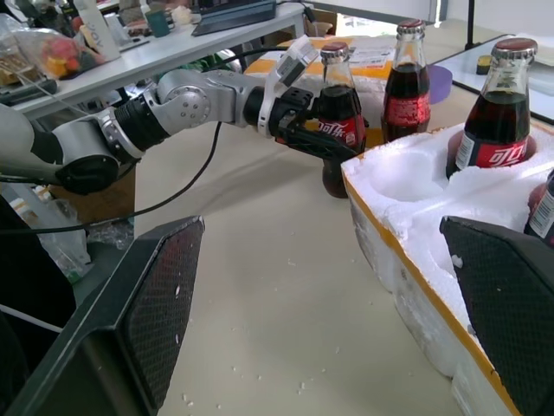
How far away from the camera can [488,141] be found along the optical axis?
10.70 inches

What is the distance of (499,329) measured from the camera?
74 millimetres

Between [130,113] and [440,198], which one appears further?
[130,113]

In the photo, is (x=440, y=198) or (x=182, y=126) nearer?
(x=440, y=198)

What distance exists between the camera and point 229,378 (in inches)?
11.32

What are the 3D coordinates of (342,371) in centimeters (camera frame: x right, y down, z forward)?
(5.5, 13.2, 27.1)

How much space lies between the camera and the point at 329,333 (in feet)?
0.978

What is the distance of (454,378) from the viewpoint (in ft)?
0.730

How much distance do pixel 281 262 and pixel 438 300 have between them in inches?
7.40

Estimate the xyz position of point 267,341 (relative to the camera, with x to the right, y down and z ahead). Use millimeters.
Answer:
(-5, 121, 305)

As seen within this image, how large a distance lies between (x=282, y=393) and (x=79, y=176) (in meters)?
0.317

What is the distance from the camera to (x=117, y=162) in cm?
41.1

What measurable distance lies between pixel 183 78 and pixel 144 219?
7.86 inches

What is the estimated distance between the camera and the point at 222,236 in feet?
1.362

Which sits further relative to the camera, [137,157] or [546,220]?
[137,157]

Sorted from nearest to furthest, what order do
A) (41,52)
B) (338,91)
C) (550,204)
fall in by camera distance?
(550,204) < (338,91) < (41,52)

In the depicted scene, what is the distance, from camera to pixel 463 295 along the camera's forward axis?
0.292 feet

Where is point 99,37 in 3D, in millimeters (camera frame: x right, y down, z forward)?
(-656, -637, 1266)

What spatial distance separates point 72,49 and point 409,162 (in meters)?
1.321

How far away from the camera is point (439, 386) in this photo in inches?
9.75

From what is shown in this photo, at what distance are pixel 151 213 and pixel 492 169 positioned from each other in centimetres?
40.8

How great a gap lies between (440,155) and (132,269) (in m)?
0.311

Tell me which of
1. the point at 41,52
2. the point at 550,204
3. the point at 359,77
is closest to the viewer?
the point at 550,204
